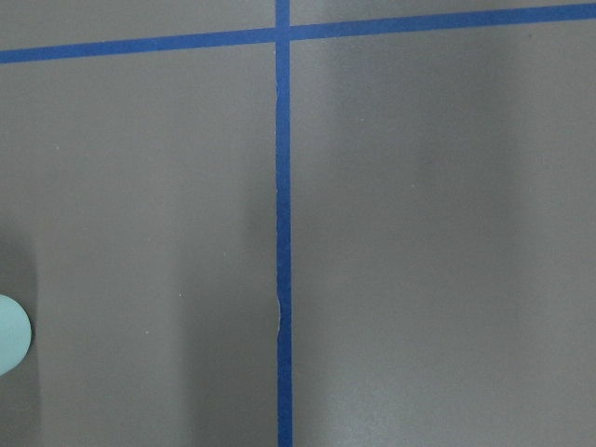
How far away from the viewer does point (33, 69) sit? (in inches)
12.8 inches
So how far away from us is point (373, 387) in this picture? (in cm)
28.6 centimeters
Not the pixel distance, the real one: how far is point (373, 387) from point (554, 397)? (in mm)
113 millimeters
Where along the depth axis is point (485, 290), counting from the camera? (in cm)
27.8 centimeters
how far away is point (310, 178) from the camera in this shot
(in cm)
29.5 centimeters
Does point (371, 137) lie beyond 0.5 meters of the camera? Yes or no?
no
